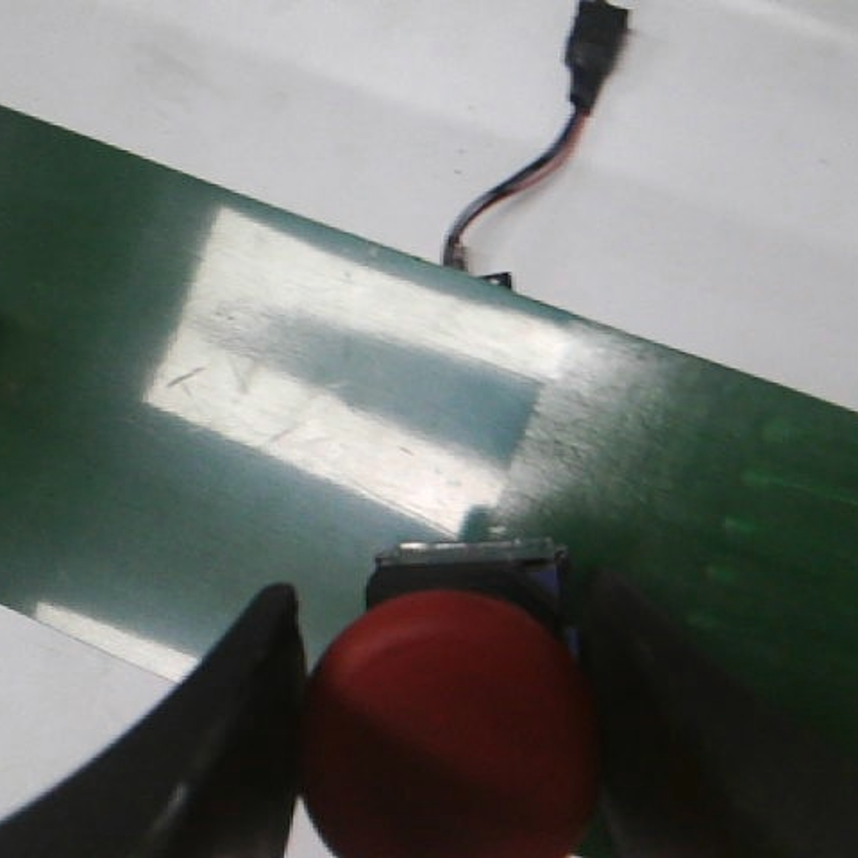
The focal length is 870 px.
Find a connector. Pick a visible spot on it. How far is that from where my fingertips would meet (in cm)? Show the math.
Where the fingertips would meet: pixel (451, 648), depth ≈ 11.7 cm
Connector: pixel (596, 40), depth ≈ 33.5 cm
Forward = object depth − fingertip depth = 33.5 − 11.7 = 21.8 cm
Right of the fingertips ≈ 5.6 cm
Down from the fingertips ≈ -17.2 cm
Total distance = √(forward² + right² + down²) = √(21.8² + 5.6² + (-17.2)²) = 28.3 cm
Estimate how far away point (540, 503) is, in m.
0.255
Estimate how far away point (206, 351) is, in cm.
27.3
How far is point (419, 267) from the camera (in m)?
0.268
